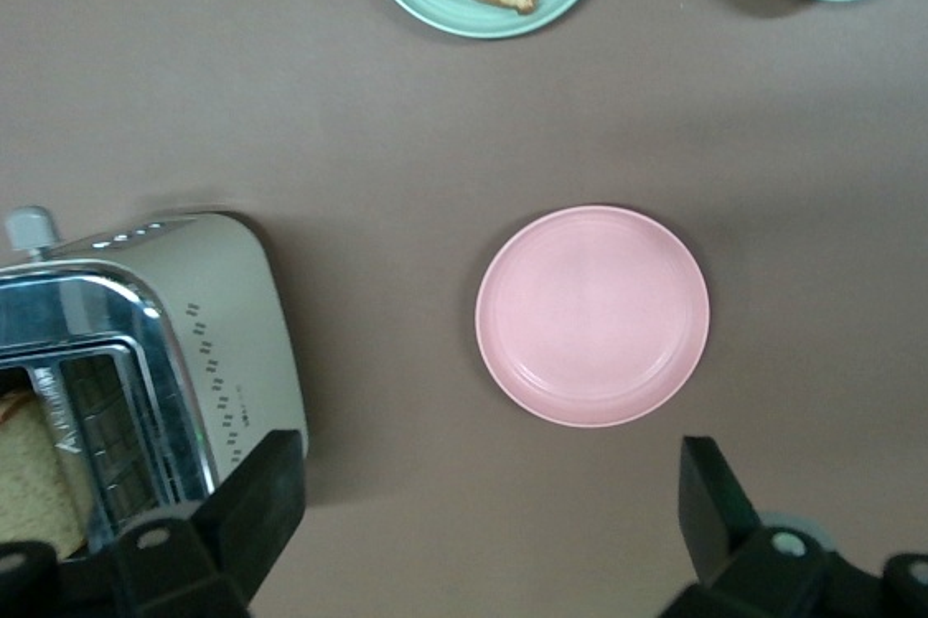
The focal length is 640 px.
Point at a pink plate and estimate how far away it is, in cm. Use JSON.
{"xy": [594, 315], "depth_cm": 56.3}
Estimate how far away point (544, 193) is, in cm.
54.5
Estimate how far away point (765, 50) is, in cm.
52.4
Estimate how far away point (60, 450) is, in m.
0.401
